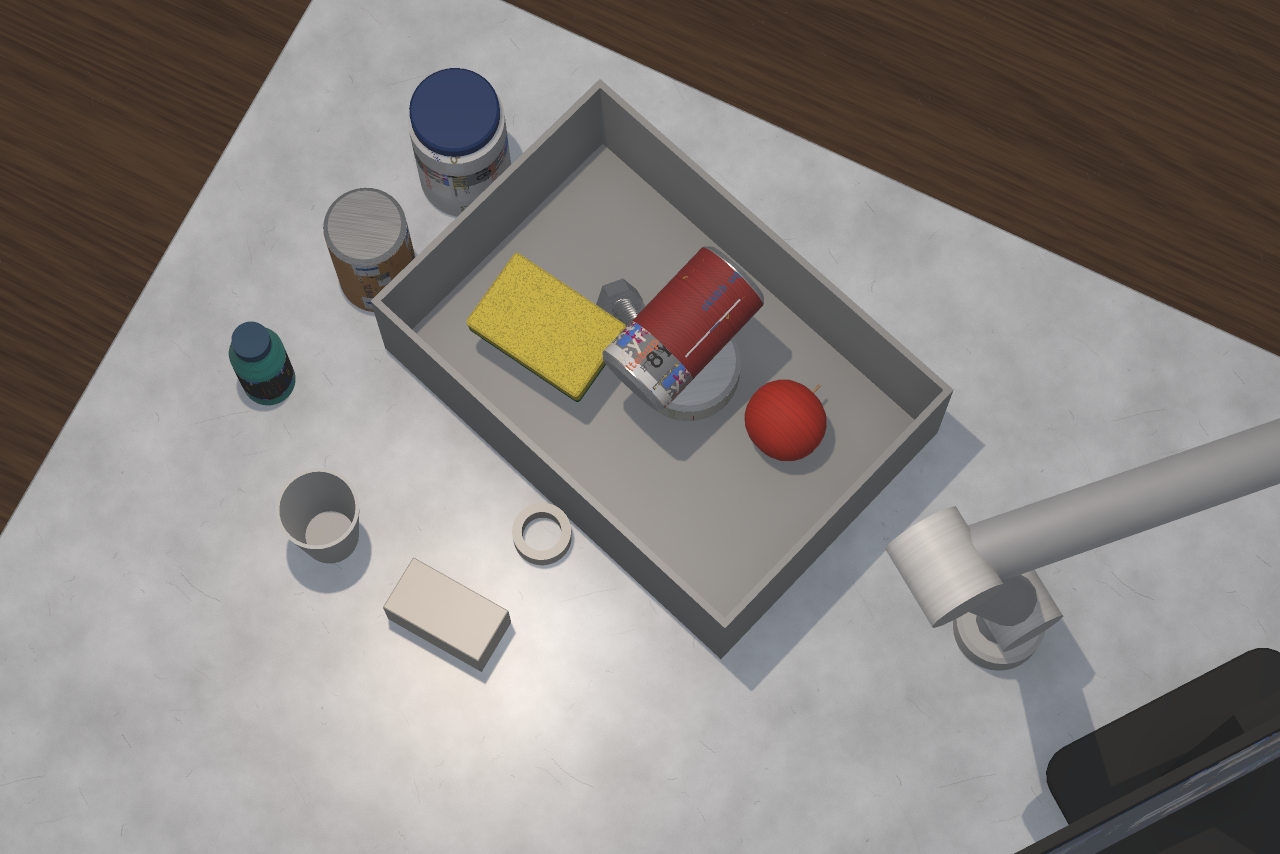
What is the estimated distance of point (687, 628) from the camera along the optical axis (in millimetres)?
2131

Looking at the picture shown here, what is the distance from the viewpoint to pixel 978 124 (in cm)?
301.7

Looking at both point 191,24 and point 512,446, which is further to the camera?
point 191,24

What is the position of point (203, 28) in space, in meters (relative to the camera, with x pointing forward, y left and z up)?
(3.053, 0.502, 0.458)

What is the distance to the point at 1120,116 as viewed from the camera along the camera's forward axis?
3.019m

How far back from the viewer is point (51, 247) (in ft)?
9.773

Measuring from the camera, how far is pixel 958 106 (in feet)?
9.918

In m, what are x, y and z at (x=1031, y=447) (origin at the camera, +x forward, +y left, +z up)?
(2.172, -0.320, -0.017)

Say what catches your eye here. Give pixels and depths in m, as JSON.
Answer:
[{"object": "can", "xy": [367, 243], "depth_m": 2.094}, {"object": "sponge", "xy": [545, 326], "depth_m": 2.127}]

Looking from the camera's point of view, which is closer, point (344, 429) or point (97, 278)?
point (344, 429)

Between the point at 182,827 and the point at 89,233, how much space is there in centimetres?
107.3

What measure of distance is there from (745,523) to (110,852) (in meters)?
0.566

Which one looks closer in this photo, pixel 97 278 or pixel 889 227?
pixel 889 227

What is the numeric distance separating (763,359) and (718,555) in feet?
0.559

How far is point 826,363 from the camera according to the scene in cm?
219.0

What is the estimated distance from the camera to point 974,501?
2.160 meters

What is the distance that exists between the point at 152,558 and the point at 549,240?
41.9 cm

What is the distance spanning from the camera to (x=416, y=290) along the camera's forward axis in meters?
2.135
